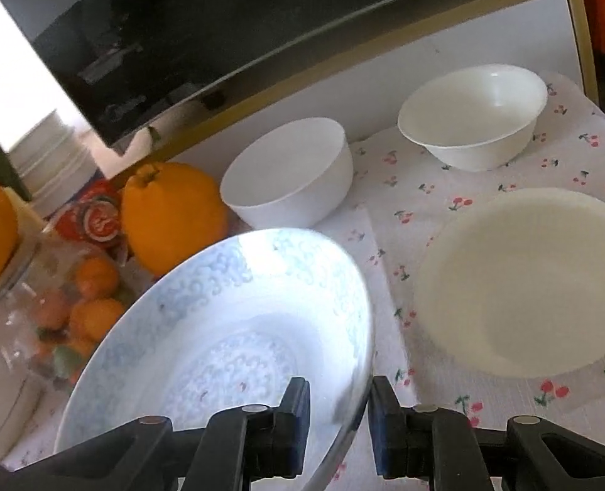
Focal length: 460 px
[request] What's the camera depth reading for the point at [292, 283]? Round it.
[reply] It's about 20 cm away.
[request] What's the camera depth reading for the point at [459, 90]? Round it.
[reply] It's about 37 cm away.
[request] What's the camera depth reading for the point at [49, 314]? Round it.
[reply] It's about 35 cm away.
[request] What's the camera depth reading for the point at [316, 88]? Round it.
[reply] It's about 43 cm away.
